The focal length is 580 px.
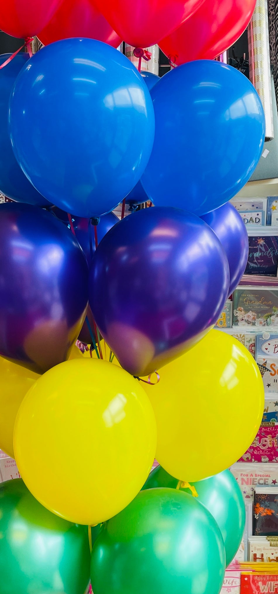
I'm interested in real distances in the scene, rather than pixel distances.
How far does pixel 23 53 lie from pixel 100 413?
1.83 ft

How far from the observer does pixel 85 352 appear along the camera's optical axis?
3.34ft

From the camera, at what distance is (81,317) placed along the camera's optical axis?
764mm

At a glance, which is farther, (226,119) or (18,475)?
(18,475)

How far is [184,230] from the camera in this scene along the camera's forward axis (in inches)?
27.3

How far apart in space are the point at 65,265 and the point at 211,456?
0.36 m

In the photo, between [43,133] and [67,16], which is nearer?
[43,133]

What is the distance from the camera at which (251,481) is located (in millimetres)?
1736

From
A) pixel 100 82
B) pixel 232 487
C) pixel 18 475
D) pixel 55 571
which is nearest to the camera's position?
pixel 100 82

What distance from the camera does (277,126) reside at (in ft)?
5.16

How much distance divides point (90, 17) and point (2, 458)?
1.28m

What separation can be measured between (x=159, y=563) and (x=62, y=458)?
196 mm

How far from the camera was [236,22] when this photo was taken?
852mm

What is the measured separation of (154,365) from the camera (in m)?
0.73

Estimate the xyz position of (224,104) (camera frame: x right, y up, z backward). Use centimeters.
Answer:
(11, 25, -75)

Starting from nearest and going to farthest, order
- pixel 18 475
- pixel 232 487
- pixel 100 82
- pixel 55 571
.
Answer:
pixel 100 82
pixel 55 571
pixel 232 487
pixel 18 475

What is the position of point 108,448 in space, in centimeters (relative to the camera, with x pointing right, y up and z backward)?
(-4, -18, -70)

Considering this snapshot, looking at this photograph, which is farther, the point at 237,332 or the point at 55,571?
the point at 237,332

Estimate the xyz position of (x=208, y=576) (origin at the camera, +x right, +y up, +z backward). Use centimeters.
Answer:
(9, -37, -79)

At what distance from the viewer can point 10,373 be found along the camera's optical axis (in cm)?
89

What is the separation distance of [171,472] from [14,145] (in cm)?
54

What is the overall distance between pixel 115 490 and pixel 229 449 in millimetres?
225

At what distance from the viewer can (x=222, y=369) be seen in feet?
2.79
